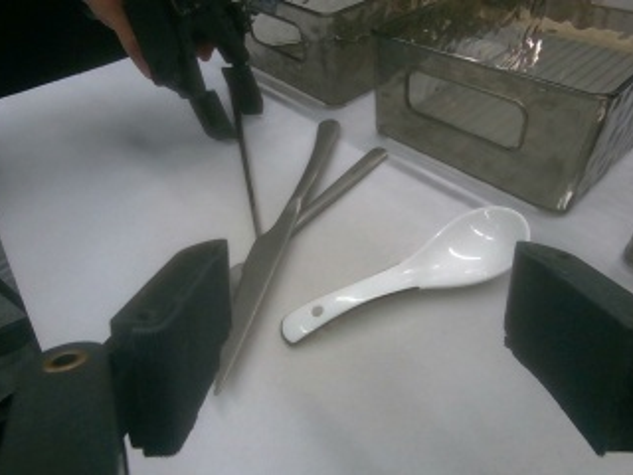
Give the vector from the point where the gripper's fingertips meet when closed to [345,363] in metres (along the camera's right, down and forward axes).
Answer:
(0.001, 0.052, 0.087)

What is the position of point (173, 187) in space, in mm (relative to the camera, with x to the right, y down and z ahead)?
(-102, -36, 312)

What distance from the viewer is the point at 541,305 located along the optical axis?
0.276 feet

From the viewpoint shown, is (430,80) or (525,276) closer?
(525,276)

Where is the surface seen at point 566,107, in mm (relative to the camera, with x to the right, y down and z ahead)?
(124, -64, 208)

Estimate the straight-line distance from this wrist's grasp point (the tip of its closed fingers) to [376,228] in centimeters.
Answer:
15.0

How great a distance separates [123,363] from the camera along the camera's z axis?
2.67 inches

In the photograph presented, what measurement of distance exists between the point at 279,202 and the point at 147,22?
13.9 centimetres

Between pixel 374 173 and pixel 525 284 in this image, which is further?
pixel 374 173

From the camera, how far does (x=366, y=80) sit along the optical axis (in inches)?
14.41

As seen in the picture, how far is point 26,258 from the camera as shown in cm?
27.7

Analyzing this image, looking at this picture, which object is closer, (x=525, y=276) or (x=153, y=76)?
(x=525, y=276)

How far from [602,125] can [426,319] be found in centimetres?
13.1

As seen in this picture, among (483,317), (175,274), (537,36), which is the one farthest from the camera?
(537,36)

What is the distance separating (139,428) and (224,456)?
12.0cm

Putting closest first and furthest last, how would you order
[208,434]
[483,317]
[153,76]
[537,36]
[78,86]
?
1. [208,434]
2. [483,317]
3. [153,76]
4. [537,36]
5. [78,86]

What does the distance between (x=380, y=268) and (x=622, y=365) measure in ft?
0.563

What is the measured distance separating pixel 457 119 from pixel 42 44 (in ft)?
3.833

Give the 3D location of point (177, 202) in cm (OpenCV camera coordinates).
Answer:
(-9.6, -2.4, 29.9)

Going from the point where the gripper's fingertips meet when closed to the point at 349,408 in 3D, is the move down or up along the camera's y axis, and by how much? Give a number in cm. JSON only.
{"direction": "down", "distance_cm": 6.7}

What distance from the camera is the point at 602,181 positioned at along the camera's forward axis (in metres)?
0.266

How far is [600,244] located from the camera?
0.231 metres

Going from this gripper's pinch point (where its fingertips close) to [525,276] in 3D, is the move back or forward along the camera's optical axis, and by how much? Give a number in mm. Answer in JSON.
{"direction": "back", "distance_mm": 24}

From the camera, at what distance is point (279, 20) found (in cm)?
35.8

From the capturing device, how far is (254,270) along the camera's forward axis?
0.235m

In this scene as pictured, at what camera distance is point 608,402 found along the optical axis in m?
0.068

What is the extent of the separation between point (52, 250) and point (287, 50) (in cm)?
24.0
